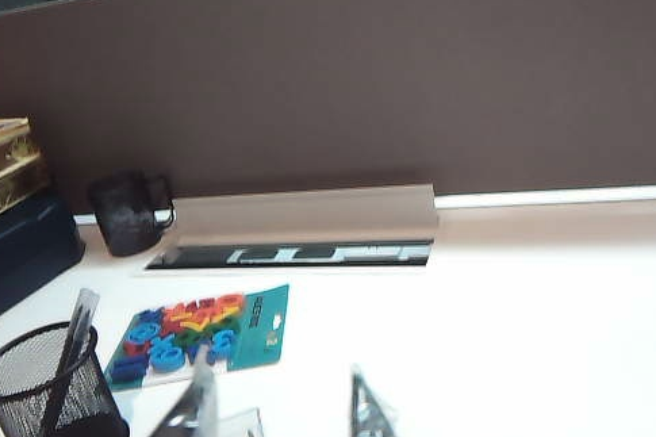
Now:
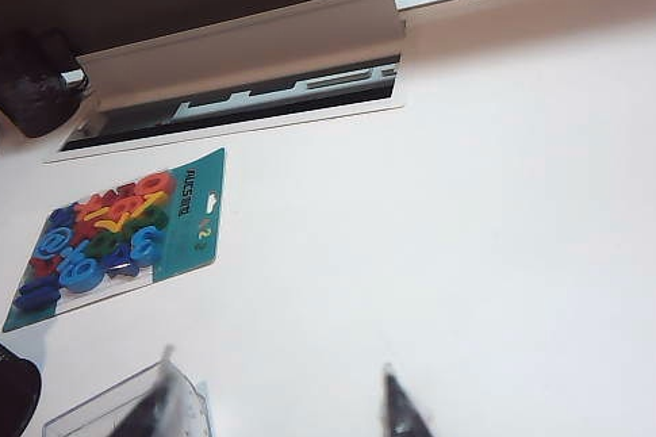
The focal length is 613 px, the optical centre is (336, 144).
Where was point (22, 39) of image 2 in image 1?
[136, 178]
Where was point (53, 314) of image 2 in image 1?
[140, 386]
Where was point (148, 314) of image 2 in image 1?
[223, 393]
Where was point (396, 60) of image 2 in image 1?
[430, 243]
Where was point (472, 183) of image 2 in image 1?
[487, 332]
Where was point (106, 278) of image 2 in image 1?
[187, 364]
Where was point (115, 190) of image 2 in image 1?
[197, 302]
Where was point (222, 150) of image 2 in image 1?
[287, 285]
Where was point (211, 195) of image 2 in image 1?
[277, 316]
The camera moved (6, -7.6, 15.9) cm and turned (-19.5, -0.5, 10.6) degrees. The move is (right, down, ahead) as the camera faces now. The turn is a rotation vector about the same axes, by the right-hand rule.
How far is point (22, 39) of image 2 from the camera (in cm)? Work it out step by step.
Same point in image 1: (136, 178)
Lens distortion: small
Without the rotation = (136, 178) rotated by (19.5, 0.5, -10.6) degrees = (126, 4)
Disparity in x = 126 - 22 = 104 px
Pixels from centre = 126 - 336 = -210 px
Depth = (focal length × move right - pixels from centre × move ahead) / disparity = (613 × 6 - (-210) × 15.9) / 104 = (3678 - (-3339)) / 104 = 7017 / 104 = 67.5 cm
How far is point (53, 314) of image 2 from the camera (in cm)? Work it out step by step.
Same point in image 1: (140, 386)
Lens distortion: small
Without the rotation = (140, 386) rotated by (19.5, 0.5, -10.6) degrees = (186, 195)
Disparity in x = 186 - 53 = 133 px
Pixels from centre = 186 - 336 = -150 px
Depth = (focal length × move right - pixels from centre × move ahead) / disparity = (613 × 6 - (-150) × 15.9) / 133 = (3678 - (-2385)) / 133 = 6063 / 133 = 45.6 cm
